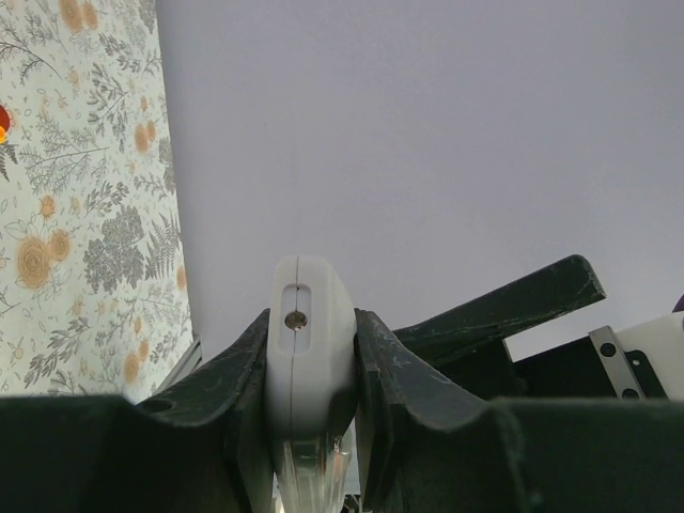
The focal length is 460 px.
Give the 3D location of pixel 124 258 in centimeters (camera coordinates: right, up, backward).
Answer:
(-26.8, -0.2, -55.7)

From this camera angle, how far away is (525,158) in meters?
0.756

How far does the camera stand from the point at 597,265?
79.5 centimetres

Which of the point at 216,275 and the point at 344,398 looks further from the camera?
the point at 216,275

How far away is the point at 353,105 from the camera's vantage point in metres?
0.744

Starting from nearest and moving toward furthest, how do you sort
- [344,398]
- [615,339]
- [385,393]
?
[385,393]
[344,398]
[615,339]

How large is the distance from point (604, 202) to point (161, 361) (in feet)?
2.444

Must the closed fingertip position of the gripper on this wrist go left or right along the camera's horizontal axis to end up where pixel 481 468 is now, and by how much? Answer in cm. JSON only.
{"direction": "right", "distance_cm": 1.8}

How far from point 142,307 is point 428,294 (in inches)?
18.41

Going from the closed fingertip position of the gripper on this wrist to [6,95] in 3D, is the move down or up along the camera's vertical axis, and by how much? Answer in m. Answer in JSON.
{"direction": "up", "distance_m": 0.152}

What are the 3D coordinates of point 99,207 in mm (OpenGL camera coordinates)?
(-271, 54, -504)

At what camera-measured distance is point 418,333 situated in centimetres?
19.5

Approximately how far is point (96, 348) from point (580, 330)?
0.771m

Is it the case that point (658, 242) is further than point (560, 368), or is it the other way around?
point (658, 242)

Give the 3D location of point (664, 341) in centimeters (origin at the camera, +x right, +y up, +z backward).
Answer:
(13.4, -3.5, -19.2)

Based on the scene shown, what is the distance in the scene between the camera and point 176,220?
747mm

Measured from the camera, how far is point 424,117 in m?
0.746

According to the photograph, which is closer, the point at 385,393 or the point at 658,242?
the point at 385,393

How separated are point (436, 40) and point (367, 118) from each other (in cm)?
15.8

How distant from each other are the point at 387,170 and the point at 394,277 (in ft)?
0.607

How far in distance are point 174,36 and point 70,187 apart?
38.9 centimetres

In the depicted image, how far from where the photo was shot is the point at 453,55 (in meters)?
0.724

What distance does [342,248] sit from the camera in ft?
2.621

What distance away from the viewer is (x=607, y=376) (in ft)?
0.659

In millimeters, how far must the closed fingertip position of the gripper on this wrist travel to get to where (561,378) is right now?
132

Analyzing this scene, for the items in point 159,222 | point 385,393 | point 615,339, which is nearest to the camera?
point 385,393

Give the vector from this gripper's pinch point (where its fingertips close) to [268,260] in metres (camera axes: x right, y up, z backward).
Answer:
(-0.122, 0.014, -0.656)
